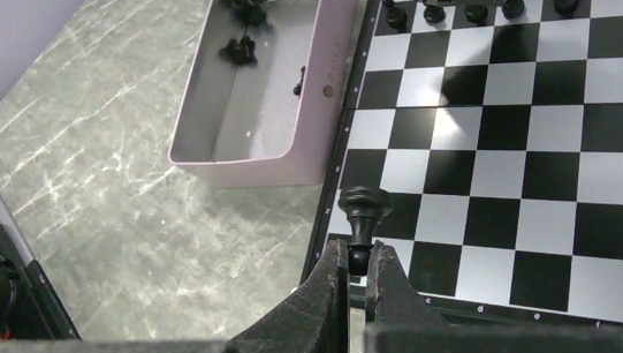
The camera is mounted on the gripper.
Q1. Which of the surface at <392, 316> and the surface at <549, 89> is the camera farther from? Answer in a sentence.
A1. Ranking the surface at <392, 316> and the surface at <549, 89> by depth, the farther comes out as the surface at <549, 89>.

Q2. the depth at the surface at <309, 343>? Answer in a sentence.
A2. Measured from the camera, the surface at <309, 343> is 74 mm away.

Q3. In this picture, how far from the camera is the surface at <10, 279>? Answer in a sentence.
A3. The distance between the lens and the surface at <10, 279> is 496 mm.

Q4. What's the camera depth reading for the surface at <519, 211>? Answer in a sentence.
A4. The surface at <519, 211> is at a depth of 282 mm.

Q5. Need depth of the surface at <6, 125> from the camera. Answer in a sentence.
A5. The camera sees the surface at <6, 125> at a depth of 647 mm.

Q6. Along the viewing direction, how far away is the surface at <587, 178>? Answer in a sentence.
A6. The estimated depth of the surface at <587, 178> from the camera is 269 mm.

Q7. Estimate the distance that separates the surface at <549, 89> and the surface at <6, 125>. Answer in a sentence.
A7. The real-world distance between the surface at <549, 89> and the surface at <6, 125> is approximately 613 mm.

